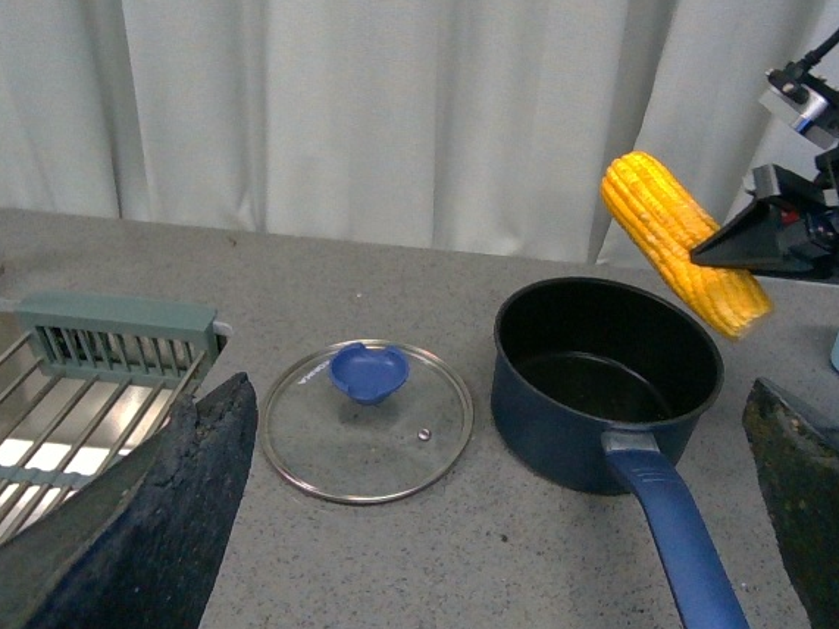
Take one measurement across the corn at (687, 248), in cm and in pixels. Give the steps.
Actual span ≈ 14.4 cm
Edge pixels: (617, 160), (750, 327)
Apparent span = √((750 - 617)² + (327 - 160)²) = 213 px
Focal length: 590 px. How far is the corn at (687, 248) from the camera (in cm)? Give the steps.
Distance = focal length × actual span / apparent span = 590 × 14.4 / 213 = 39.9 cm
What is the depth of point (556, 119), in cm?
60.7
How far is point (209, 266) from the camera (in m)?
0.66
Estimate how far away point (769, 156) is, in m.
0.60
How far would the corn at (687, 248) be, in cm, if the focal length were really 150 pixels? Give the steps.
Distance = focal length × actual span / apparent span = 150 × 14.4 / 213 = 10.1 cm
